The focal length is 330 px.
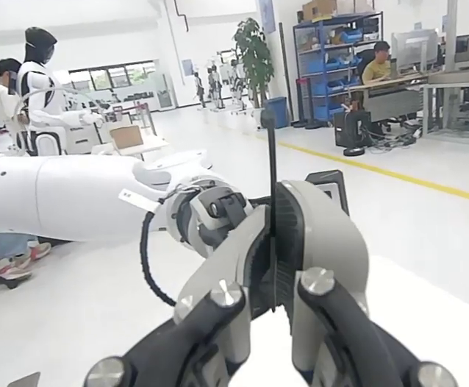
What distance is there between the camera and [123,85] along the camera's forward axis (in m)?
6.96

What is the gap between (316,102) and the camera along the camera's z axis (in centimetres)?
530.0

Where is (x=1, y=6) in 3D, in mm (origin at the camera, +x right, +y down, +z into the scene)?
(-4002, -3249, 6363)

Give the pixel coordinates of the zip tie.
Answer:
(271, 163)

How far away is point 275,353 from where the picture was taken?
46.1cm

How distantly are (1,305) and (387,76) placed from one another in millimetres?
4280

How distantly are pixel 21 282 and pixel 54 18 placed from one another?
19.433ft

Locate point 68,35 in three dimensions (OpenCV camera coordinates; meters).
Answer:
(-3.054, -2.944, 6.635)

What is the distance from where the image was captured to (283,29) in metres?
5.12

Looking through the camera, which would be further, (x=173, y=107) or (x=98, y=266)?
(x=173, y=107)

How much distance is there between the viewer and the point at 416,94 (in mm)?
3784

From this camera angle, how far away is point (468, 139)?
336.5 centimetres

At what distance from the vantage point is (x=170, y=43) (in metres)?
7.00

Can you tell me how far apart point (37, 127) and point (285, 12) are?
397.3cm

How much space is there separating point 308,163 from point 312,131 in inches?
62.52

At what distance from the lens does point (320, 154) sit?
3945 millimetres

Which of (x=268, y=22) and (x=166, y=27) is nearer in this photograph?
(x=268, y=22)
